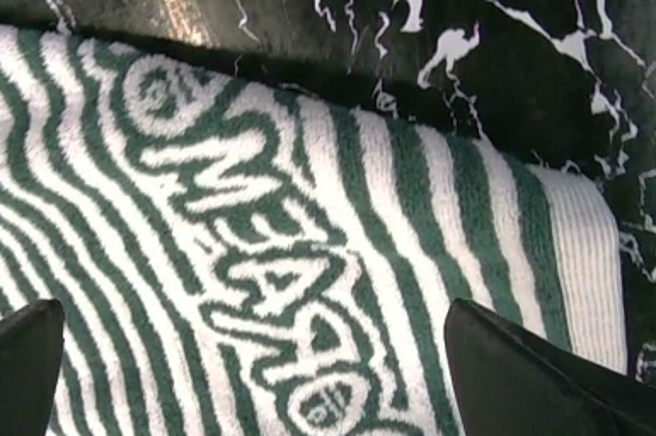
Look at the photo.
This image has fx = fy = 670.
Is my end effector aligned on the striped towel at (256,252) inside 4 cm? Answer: No.
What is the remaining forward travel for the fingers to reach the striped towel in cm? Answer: 7.3 cm.
